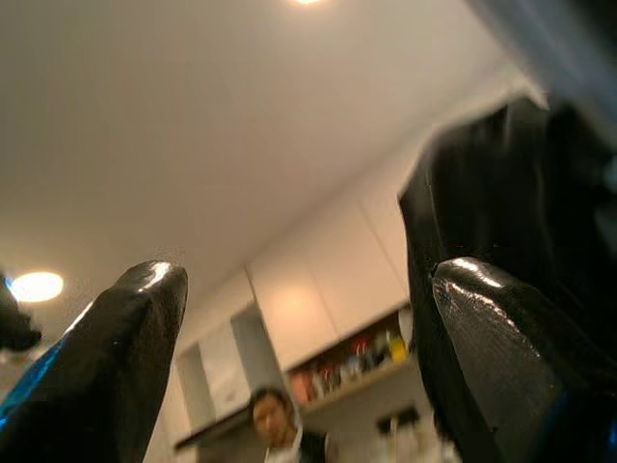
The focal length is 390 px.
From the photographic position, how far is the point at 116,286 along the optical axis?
8.1cm

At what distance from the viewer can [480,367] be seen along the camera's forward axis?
3.15 inches

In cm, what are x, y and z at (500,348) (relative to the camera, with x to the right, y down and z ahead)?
(3.6, 2.3, 7.3)

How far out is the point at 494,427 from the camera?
77 millimetres

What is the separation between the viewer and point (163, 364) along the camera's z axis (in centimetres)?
7.8

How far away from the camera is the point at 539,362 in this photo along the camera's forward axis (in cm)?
6.4

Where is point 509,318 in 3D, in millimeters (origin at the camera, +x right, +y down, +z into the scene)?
(37, 17, 71)

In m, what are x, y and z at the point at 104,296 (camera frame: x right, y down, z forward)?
(-0.041, 0.014, 0.078)

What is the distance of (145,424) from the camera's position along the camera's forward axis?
0.07m

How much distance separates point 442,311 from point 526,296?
0.03 m

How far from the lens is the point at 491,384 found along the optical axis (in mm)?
76

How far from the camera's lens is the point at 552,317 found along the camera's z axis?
0.07 meters

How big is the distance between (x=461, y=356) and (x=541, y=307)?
0.086ft

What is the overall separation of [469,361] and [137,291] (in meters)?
0.07

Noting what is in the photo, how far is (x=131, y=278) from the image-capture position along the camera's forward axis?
0.276 ft
